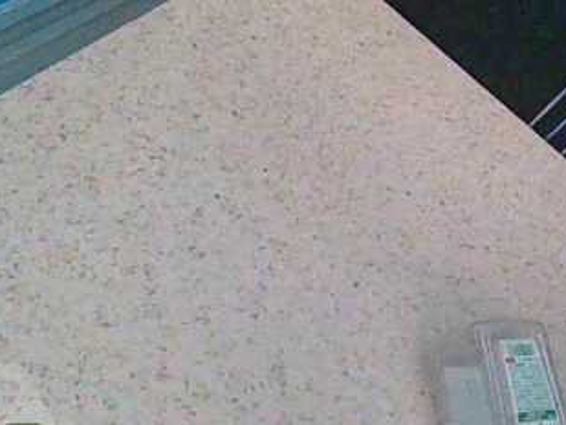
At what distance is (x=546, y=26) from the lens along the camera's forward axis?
20.79 inches

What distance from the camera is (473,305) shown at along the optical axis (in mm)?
463

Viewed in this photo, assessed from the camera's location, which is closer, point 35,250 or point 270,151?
point 35,250

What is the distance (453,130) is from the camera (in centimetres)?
54.4

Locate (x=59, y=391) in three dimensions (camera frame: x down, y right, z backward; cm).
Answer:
(8.2, -10.1, -35.0)

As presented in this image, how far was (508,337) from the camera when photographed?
380 millimetres

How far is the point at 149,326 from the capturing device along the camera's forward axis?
1.247 ft

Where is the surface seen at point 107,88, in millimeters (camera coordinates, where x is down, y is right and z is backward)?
(-74, -103, -447)

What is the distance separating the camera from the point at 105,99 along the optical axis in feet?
1.451

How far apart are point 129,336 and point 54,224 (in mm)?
71

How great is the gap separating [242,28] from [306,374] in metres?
0.254

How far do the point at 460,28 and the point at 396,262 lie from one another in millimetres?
228

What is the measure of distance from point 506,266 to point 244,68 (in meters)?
0.229

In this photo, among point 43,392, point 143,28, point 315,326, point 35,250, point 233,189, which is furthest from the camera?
point 143,28

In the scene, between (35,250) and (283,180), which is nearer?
(35,250)

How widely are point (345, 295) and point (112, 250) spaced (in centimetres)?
13.5

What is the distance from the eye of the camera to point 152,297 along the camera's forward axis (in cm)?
38.9

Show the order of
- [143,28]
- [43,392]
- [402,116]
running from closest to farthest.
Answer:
[43,392]
[143,28]
[402,116]

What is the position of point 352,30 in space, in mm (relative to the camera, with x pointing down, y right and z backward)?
(-144, 56, -561)

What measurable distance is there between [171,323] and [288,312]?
6.6cm

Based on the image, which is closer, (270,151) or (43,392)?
(43,392)

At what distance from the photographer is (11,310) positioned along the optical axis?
0.362m

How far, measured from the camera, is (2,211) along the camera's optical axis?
0.386 m
